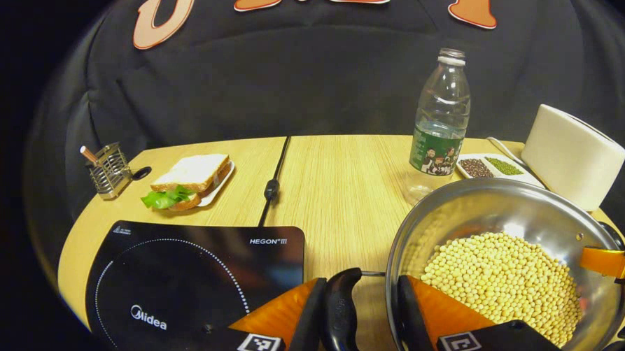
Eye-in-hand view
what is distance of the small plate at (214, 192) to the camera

It's about 330 mm away.

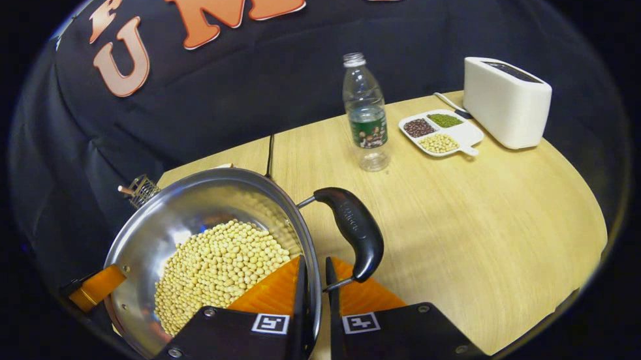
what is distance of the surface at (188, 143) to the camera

It's about 588 mm away.

